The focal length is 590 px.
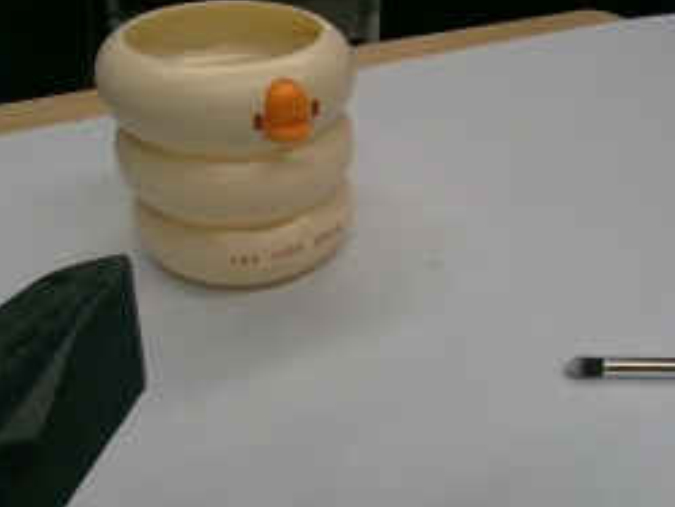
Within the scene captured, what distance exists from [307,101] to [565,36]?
1.388ft

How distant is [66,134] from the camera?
0.38 metres

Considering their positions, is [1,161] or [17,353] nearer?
[17,353]

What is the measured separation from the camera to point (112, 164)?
13.79 inches

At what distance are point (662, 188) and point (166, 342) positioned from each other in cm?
28.5

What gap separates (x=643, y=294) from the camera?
0.26 m

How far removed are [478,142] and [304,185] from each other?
0.588 ft

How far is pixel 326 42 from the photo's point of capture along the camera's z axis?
22.9 cm

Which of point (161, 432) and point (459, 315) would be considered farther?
point (459, 315)

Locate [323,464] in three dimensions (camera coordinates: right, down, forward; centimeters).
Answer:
(-0.4, 7.0, 19.6)

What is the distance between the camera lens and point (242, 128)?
0.21 meters

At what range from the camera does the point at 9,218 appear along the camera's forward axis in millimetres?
307

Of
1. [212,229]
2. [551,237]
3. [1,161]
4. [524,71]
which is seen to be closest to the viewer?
[212,229]

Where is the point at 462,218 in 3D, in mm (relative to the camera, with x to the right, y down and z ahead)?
(66, -19, 309)

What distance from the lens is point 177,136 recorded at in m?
0.21

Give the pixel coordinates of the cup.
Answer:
[229,139]

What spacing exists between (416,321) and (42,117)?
0.34 meters

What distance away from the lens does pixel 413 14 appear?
5.842ft
